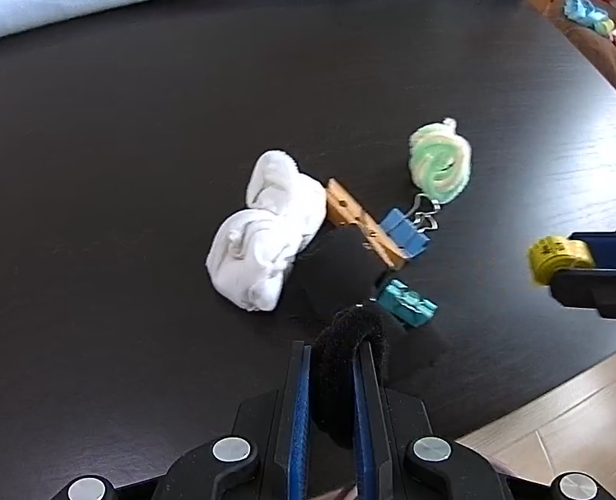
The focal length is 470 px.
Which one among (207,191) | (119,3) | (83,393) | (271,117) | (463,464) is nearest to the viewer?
(463,464)

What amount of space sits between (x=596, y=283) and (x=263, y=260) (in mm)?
134

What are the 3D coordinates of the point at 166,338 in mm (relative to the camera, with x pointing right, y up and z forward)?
(-65, -40, 205)

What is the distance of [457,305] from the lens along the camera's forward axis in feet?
0.760

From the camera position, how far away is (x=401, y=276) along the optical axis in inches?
9.30

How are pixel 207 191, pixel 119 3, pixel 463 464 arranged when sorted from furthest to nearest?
1. pixel 119 3
2. pixel 207 191
3. pixel 463 464

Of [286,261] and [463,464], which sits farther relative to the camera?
[286,261]

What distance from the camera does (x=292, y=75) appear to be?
1.017ft

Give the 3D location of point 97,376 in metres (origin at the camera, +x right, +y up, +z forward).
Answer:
(-0.095, -0.057, 0.191)

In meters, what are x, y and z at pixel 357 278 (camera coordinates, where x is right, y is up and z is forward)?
(0.021, -0.012, 0.198)

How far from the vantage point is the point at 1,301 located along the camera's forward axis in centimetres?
20.0

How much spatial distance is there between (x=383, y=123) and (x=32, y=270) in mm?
228

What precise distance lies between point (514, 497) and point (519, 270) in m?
0.197

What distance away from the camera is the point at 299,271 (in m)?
0.205

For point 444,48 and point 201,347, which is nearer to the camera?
point 201,347

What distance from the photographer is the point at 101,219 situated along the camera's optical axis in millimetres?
232

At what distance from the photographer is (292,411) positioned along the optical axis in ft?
0.297

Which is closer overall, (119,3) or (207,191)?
(207,191)

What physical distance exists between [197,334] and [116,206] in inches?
3.41

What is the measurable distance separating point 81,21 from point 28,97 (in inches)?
3.90

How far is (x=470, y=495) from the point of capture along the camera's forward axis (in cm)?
6.5

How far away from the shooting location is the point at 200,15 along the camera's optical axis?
341 millimetres

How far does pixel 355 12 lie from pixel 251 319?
0.290 metres
